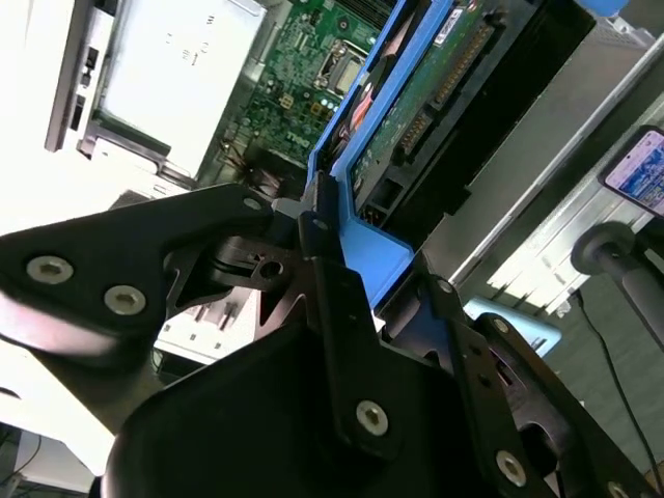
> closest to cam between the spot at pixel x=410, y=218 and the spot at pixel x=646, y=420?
the spot at pixel x=410, y=218
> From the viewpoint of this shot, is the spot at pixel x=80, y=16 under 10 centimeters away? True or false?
false
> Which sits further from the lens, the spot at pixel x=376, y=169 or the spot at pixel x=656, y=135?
the spot at pixel x=656, y=135
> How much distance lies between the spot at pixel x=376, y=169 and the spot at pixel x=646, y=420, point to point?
approx. 275.2 centimeters
